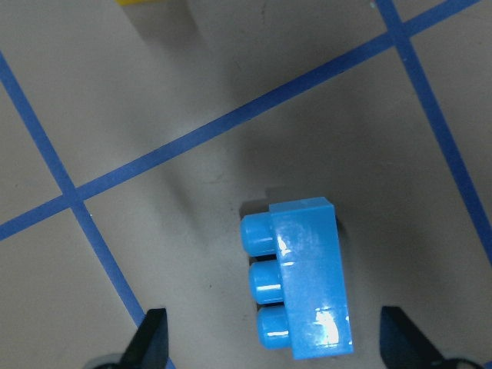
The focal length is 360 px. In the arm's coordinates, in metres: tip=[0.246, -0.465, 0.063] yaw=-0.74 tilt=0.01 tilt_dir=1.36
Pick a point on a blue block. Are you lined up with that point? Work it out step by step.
Blue block: at (297, 232)
Going straight down, the gripper lands at: (270, 276)
Error right in the image ≈ 0.015 m
Error up in the image ≈ 0.028 m
Image right, in the arm's axes = (cos(yaw), sin(yaw)) = (cos(-0.74), sin(-0.74)) = (0.738, -0.674)
Image up, in the arm's axes = (-sin(yaw), cos(yaw)) = (0.674, 0.738)
Move = error right × image right + error up × image up = 0.015 × (0.738, -0.674) + 0.028 × (0.674, 0.738) = (0.030, 0.011) m
New position = tip + move = (0.246, -0.465) + (0.030, 0.011) = (0.276, -0.454) m
Length of the move = √(0.030² + 0.011²) = 0.032 m
Lined up (within 0.02 m)? 0.032 ≥ 0.02, so no
